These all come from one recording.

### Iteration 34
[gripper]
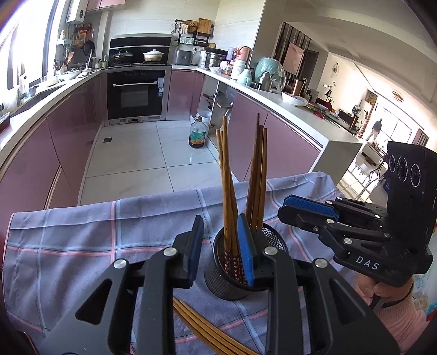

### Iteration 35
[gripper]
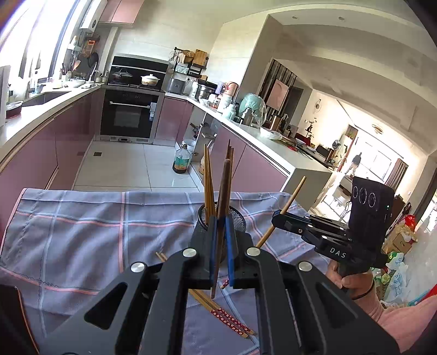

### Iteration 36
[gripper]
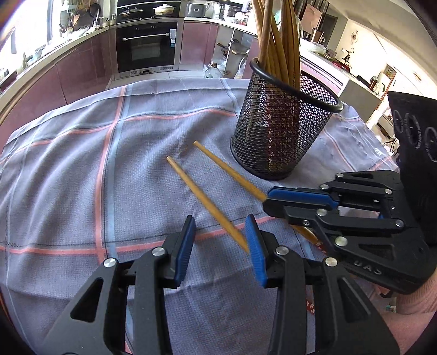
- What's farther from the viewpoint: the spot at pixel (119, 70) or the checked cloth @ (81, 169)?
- the spot at pixel (119, 70)
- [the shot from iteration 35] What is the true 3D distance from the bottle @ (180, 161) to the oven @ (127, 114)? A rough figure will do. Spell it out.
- one thousand forty-seven millimetres
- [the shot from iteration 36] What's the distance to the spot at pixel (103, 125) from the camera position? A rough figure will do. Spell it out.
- one hundred sixty-eight millimetres
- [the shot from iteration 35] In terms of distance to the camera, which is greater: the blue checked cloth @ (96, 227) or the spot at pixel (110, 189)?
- the spot at pixel (110, 189)
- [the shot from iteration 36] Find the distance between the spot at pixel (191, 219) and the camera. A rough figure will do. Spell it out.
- one hundred seventeen millimetres
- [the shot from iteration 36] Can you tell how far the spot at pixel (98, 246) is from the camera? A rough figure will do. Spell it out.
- ninety-eight millimetres
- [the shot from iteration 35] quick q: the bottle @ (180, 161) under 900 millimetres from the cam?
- no
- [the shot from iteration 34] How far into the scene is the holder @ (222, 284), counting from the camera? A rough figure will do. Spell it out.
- one hundred sixty-five millimetres
